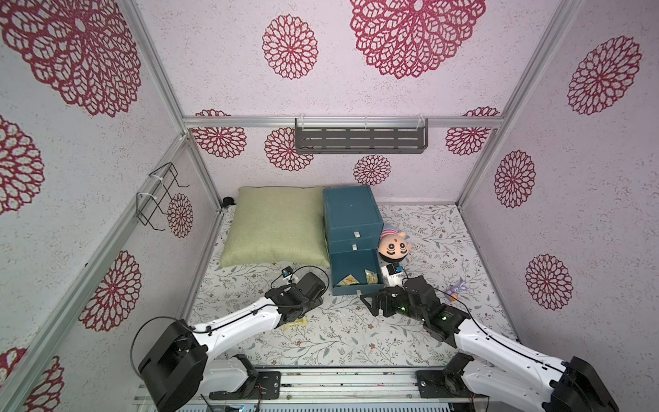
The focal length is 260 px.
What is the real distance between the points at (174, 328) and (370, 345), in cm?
60.1
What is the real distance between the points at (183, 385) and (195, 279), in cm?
69.6
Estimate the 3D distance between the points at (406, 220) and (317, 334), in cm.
65.2
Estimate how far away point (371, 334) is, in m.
0.85
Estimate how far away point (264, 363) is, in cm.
80.0
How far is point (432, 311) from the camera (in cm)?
62.9
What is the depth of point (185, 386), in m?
0.40
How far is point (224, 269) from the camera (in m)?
1.01
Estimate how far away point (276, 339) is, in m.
0.85
